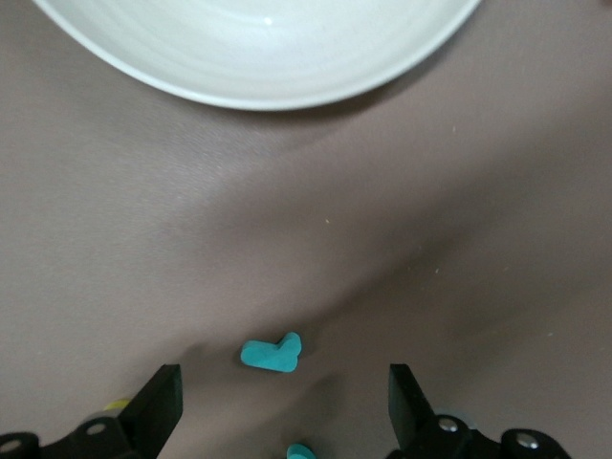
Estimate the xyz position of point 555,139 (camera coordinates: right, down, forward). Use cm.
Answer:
(11.7, -4.5, 17.5)

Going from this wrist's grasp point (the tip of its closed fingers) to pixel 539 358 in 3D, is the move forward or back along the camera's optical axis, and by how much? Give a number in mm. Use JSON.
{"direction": "forward", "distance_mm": 23}

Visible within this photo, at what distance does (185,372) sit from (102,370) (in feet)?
0.121

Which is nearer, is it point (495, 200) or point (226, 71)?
point (226, 71)

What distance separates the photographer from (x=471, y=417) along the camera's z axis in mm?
188

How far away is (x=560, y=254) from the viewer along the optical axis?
18.2 cm

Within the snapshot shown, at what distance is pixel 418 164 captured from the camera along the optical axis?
17.1 cm

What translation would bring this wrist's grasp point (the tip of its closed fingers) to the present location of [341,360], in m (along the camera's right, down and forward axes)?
(0.026, -0.001, 0.014)

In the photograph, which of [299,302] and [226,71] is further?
[299,302]

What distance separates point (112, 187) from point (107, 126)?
1.03 inches

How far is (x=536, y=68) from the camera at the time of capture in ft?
0.560

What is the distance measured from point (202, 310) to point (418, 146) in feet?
0.409

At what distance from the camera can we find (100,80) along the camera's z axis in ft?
0.511

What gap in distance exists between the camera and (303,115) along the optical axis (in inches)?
6.51

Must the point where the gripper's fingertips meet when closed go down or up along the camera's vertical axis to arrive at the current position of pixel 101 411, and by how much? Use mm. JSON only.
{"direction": "down", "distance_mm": 20}

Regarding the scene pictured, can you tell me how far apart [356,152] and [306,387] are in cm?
11.4

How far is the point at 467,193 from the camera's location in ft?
0.573

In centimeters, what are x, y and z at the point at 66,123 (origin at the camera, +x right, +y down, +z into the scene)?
(-10.3, -4.7, 15.6)

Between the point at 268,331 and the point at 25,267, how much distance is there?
0.363 ft

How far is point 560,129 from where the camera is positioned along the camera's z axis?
17.5 centimetres

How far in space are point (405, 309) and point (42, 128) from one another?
0.593ft

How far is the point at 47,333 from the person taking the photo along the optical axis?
0.541 feet

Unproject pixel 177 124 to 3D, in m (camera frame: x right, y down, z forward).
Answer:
(-0.057, -0.047, 0.161)

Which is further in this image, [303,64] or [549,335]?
[549,335]

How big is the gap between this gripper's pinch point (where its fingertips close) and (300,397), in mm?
23
